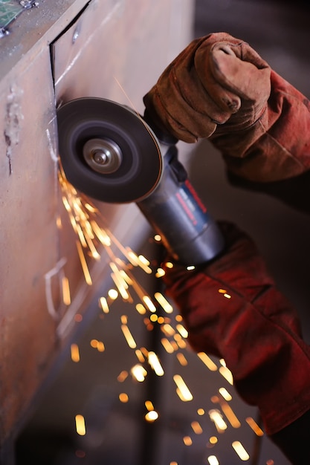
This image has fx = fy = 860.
Q: what is distance of the disc locking nut to the camera
Use millimeters. A rough figure will do.
A: About 945 millimeters
Q: Can I get the width of the power tool? Use millimeters. A rough figure will do.
A: About 102 millimeters
Q: Width of the disc locking nut please. Use millimeters. A rough figure will do.
A: About 45 millimeters
Q: What's the z-distance of the power tool from the camera? Use millimeters. A rough figure will do.
A: About 950 millimeters
